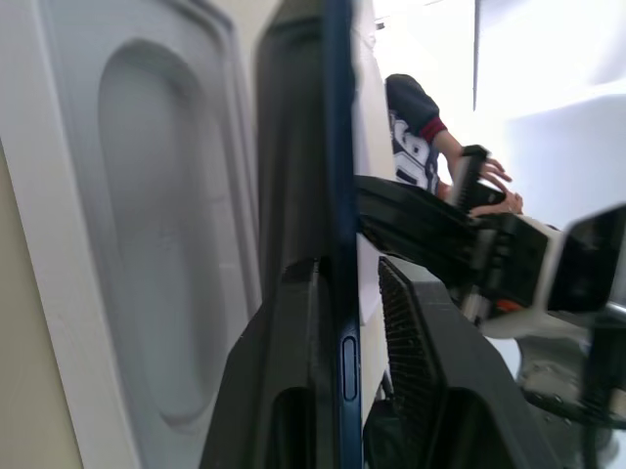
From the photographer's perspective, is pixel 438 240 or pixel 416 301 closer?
pixel 416 301

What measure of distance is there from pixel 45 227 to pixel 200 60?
0.354 feet

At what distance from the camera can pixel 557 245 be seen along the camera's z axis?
6.66 inches

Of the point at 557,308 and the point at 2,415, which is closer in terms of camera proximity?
the point at 2,415

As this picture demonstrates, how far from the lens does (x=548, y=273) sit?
16.7cm

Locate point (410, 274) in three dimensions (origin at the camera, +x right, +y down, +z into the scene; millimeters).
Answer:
(20, 8, 81)

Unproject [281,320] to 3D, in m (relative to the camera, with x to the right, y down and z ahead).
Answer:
(-0.006, 0.015, 0.068)

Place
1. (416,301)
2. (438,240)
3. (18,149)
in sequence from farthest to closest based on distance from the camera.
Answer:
1. (438,240)
2. (18,149)
3. (416,301)

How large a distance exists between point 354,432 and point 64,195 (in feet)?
0.34

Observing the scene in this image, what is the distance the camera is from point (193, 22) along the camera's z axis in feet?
0.56

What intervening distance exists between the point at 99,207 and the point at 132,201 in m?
0.01

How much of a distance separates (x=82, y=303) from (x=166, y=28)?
11.3 cm

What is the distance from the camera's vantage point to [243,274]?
0.631 ft

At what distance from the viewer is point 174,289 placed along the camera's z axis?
0.477ft

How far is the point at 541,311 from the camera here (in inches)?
6.54

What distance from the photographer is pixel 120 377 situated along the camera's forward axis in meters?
0.12

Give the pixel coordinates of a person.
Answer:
(417, 136)

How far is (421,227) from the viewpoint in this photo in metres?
0.16
